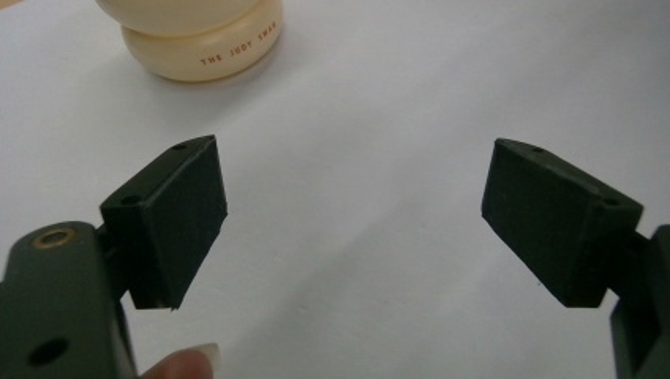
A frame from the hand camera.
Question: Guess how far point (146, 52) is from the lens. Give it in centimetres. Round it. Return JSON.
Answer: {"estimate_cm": 20}

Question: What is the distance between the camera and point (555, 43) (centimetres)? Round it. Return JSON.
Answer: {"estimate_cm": 22}

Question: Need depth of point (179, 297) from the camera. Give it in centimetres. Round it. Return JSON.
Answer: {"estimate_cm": 8}

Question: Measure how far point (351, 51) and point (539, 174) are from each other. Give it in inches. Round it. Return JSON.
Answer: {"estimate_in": 7}

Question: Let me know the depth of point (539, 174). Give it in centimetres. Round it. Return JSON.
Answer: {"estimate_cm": 8}

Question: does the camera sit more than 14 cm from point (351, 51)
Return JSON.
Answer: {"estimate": true}

